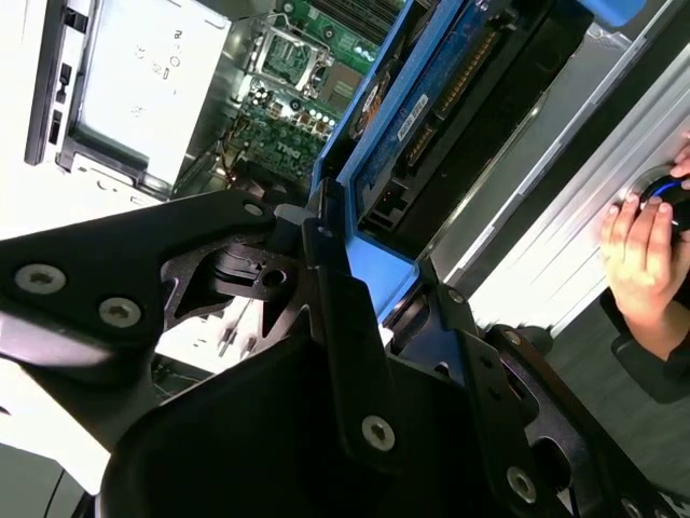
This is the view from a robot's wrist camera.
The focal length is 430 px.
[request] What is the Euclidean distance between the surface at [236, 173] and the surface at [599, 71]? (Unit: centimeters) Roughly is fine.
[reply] 30 cm
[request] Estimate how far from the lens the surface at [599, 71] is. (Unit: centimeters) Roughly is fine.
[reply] 30 cm
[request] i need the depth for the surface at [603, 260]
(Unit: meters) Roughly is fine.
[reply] 0.55 m
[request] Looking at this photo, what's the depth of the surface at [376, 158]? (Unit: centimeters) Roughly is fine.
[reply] 15 cm
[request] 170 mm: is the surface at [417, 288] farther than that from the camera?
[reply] No
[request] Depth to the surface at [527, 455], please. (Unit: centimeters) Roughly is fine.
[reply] 8 cm
